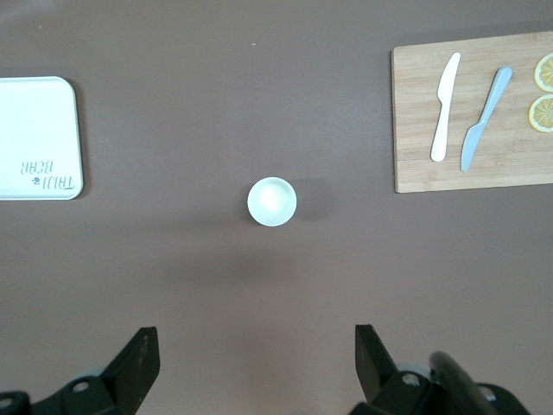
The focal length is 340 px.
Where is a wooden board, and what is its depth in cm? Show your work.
Position in the image: (513, 156)
Edges: (469, 40), (479, 186)
Size in the image = sqrt((479 - 469)^2 + (186 - 40)^2) = 146 px
Physical size ≈ 23.7 cm
Distance = focal length * physical size / size in the image = 340 * 23.7 / 146 = 55.2 cm
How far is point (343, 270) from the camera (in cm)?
60.9
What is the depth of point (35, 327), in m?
0.671
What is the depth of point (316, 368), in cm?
63.8
